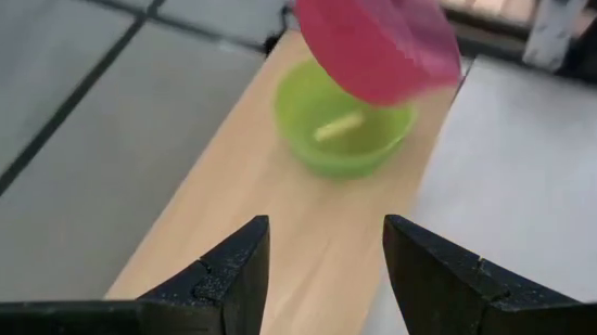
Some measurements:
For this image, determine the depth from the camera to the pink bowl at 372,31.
about 208 millimeters
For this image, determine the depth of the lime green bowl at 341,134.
about 336 millimeters
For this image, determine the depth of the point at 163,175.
about 1442 millimeters
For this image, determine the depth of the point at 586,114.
about 497 millimeters
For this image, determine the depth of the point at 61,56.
about 1813 millimeters
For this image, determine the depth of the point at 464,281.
about 65 millimeters
